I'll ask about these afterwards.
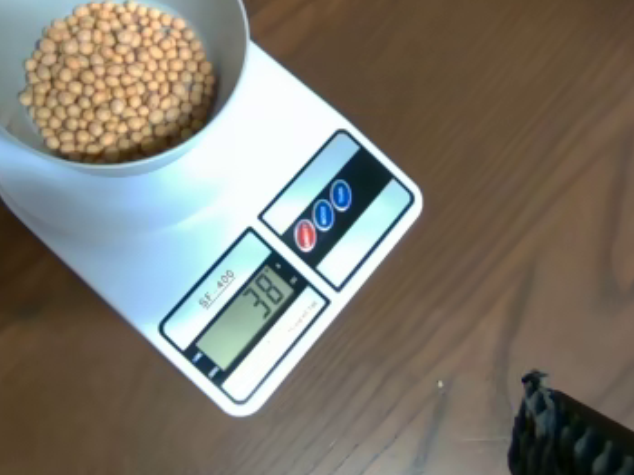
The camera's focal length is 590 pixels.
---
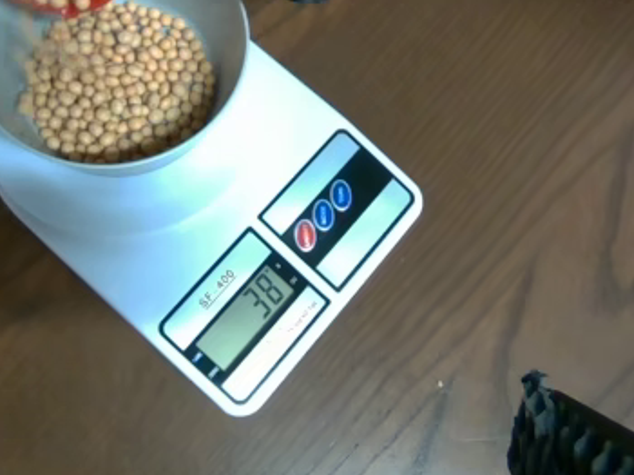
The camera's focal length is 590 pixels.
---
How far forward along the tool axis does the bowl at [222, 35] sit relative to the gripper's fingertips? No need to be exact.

0.22 meters

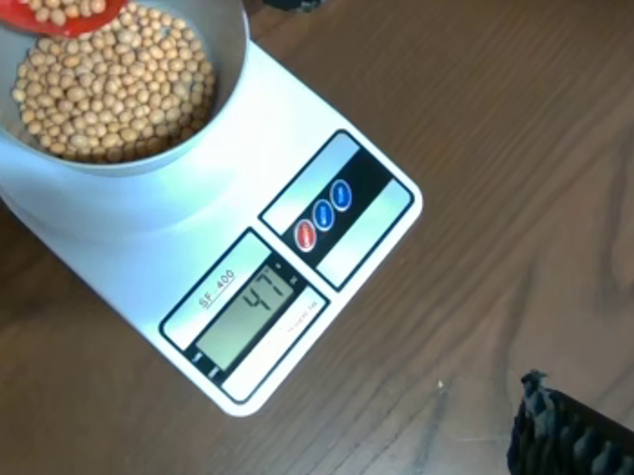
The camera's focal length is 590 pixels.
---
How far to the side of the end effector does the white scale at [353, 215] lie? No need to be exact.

0.06 meters to the right

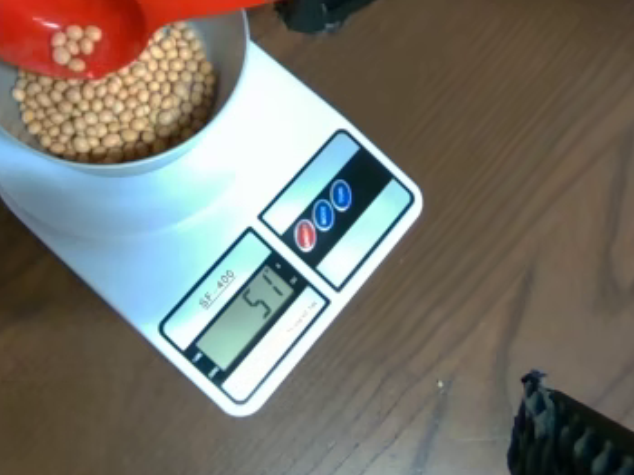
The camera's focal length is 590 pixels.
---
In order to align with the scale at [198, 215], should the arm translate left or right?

left

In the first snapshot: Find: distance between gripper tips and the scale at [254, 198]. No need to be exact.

0.21 meters

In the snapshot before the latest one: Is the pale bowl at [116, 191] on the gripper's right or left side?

left

